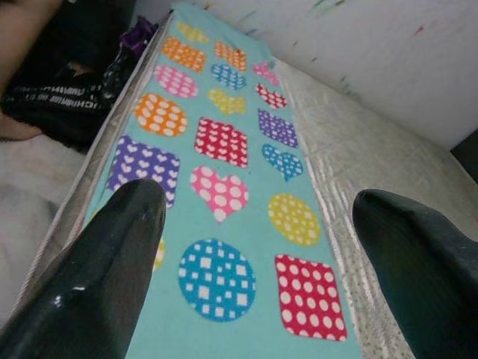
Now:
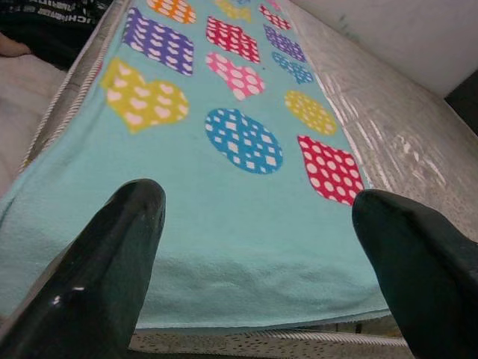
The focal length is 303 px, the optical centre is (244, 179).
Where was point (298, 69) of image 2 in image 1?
[288, 161]
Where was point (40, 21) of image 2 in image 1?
[52, 107]
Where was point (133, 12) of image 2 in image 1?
[122, 141]
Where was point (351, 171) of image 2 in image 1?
[329, 290]
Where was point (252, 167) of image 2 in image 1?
[221, 314]
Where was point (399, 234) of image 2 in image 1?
on the gripper
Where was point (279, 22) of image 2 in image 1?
[276, 100]
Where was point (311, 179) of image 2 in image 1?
[282, 313]
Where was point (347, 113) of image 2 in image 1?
[336, 205]
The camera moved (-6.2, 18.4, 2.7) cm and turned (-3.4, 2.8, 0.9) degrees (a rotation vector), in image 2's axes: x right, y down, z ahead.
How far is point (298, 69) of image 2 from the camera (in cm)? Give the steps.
In image 1: (288, 161)
Lens distortion: small
Corrected for the turn = (288, 161) rotated by (3.4, -2.8, -0.9) degrees = (273, 142)
Parallax in y = 142 - 69 = 73 px
Pixels from centre = 142 - 179 = -37 px
Depth = (focal length × move down - pixels from centre × move ahead) / parallax = (303 × 18.4 - (-37) × 2.7) / 73 = (5575.2 - (-99.9)) / 73 = 5675.1 / 73 = 77.7 cm
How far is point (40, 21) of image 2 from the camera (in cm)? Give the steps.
In image 1: (52, 107)
Lens distortion: small
Corrected for the turn = (52, 107) rotated by (3.4, -2.8, -0.9) degrees = (26, 88)
Parallax in y = 88 - 21 = 67 px
Pixels from centre = 88 - 179 = -91 px
Depth = (focal length × move down - pixels from centre × move ahead) / parallax = (303 × 18.4 - (-91) × 2.7) / 67 = (5575.2 - (-245.7)) / 67 = 5820.9 / 67 = 86.9 cm
